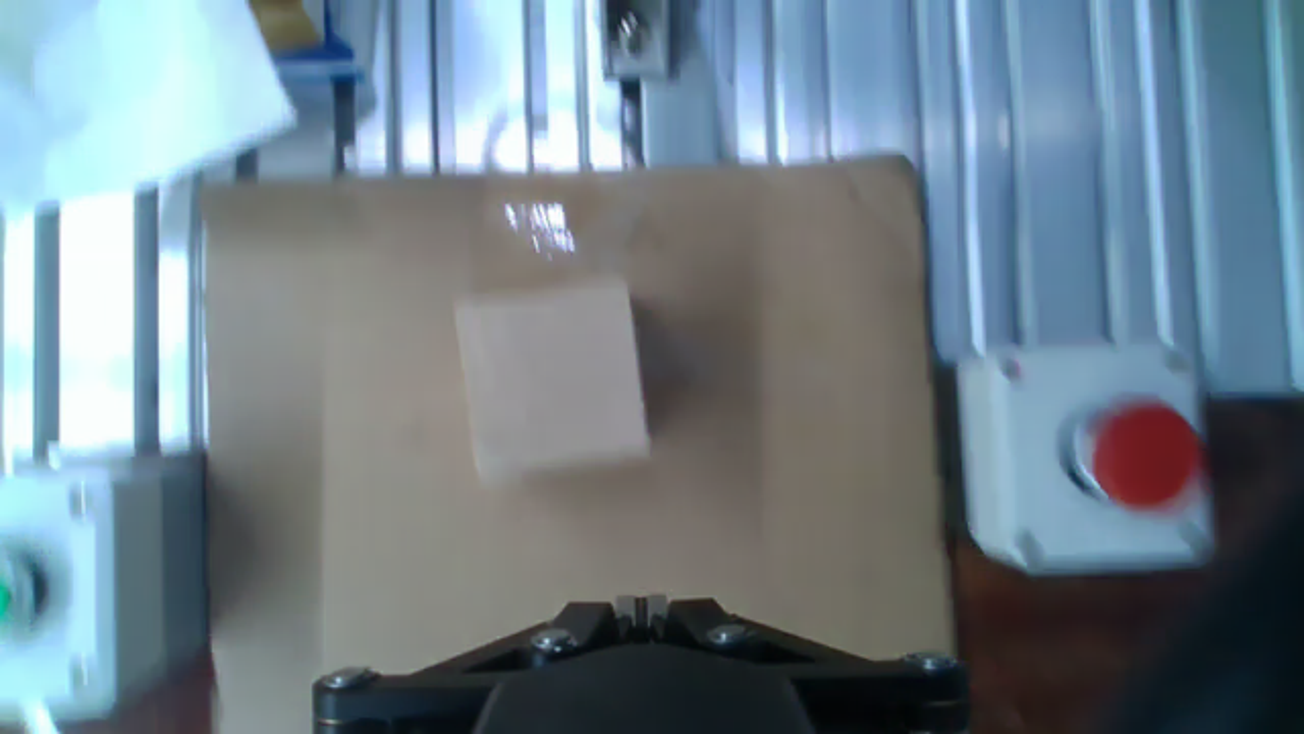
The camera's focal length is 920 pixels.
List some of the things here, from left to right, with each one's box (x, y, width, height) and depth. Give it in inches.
1. white paper: [0, 0, 295, 214], 12.3 in
2. brown cardboard sheet: [204, 159, 748, 573], 14.6 in

